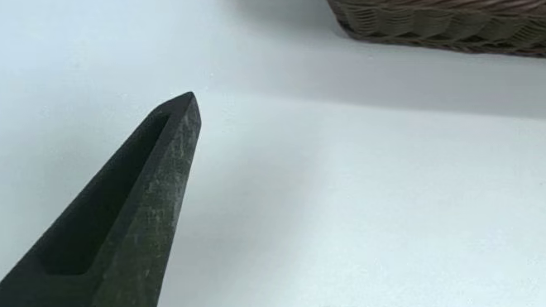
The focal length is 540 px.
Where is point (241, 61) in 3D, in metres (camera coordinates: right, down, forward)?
(-0.020, -0.063, 0.369)

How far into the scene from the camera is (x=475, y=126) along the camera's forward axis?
1.083ft

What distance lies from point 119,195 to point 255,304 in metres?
0.224

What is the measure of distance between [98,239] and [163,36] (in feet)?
1.041

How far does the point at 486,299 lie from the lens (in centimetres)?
28.8

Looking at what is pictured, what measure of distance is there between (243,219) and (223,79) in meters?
0.099

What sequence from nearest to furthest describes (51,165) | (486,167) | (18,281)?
(18,281) < (486,167) < (51,165)

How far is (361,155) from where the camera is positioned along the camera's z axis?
0.332m

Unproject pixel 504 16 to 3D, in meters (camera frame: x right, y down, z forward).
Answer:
(0.119, -0.070, 0.257)

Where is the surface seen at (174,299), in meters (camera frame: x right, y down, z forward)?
(-0.053, 0.081, 0.311)

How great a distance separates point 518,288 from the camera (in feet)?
0.944

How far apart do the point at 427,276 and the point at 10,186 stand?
0.256 metres

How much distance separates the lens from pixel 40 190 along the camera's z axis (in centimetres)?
34.7

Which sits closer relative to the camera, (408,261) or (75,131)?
(408,261)

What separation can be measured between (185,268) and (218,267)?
0.019 meters

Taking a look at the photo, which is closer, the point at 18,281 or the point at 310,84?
the point at 18,281

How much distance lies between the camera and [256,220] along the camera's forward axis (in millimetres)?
323

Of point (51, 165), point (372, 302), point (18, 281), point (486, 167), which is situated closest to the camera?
point (18, 281)

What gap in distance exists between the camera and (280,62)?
366 millimetres

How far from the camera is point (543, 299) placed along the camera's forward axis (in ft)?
0.930

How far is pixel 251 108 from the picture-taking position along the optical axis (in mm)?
353

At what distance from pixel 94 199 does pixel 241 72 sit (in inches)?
11.03
